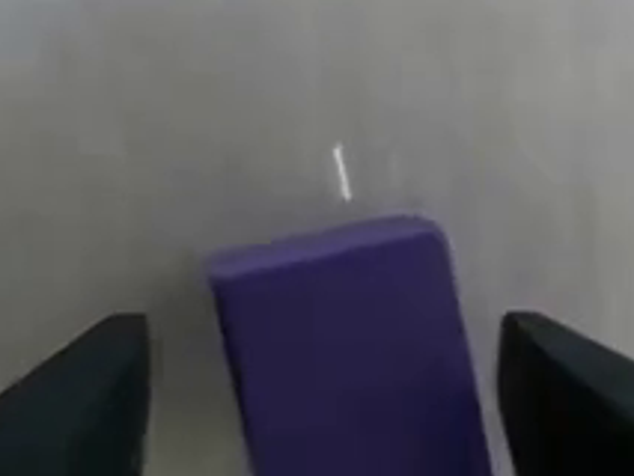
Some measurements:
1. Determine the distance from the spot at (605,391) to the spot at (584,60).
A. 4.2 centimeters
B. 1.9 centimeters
A
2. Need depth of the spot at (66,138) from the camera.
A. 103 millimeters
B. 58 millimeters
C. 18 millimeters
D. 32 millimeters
A
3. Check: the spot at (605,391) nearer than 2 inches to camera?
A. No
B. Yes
A
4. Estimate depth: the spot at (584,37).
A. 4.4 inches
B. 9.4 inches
A
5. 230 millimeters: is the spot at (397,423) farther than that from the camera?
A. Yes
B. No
B
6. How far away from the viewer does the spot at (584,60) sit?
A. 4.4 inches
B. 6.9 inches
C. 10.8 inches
A
